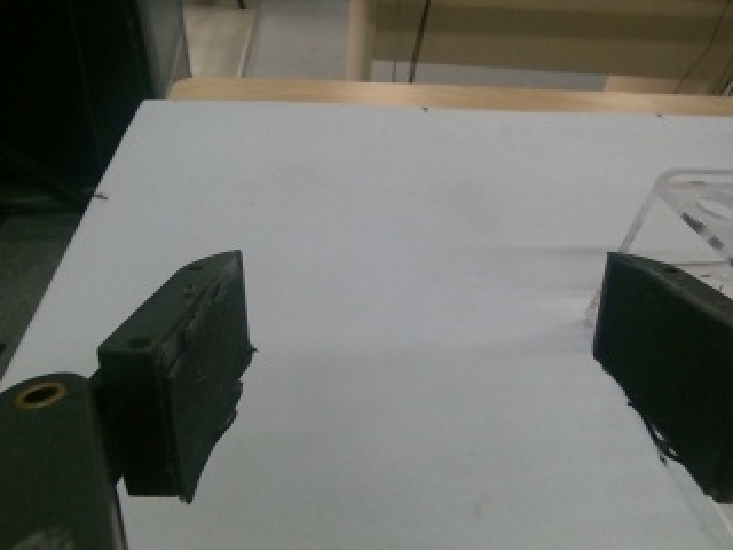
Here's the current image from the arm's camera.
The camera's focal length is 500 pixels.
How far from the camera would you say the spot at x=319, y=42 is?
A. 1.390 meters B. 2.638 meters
B
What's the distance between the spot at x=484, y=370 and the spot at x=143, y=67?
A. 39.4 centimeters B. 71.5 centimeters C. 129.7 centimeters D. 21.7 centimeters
C
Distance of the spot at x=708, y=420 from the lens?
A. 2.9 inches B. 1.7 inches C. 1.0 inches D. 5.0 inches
A
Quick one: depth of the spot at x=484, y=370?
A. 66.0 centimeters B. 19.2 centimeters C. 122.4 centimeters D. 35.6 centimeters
B
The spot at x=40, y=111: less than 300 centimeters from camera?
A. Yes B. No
A
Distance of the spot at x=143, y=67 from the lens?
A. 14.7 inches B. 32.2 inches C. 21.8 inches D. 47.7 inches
D
